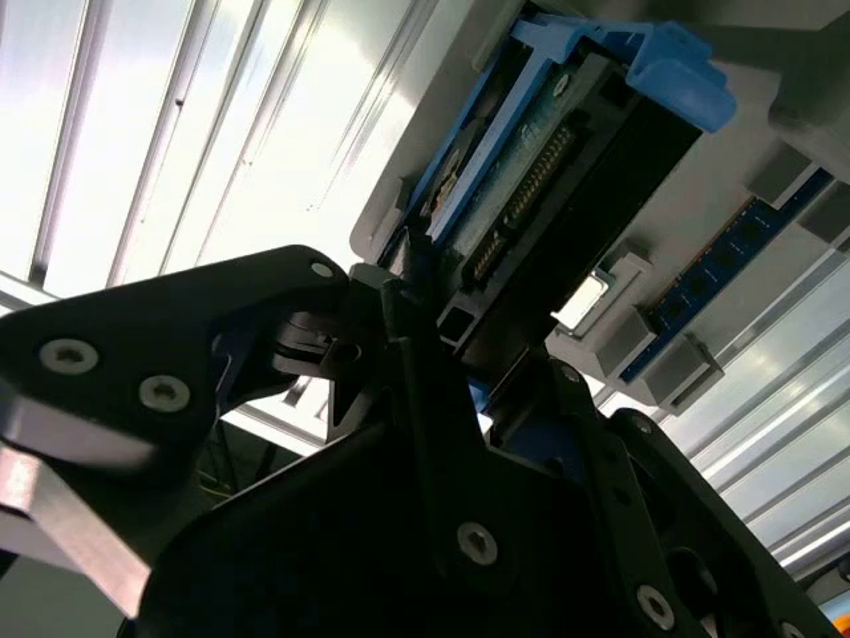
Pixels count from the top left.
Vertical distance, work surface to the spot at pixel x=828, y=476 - 0.0 cm
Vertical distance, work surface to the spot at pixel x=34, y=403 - 21.2 cm
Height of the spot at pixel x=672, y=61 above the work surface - 16.7 cm
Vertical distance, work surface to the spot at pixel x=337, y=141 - 0.0 cm
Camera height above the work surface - 25.6 cm
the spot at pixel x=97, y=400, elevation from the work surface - 20.9 cm
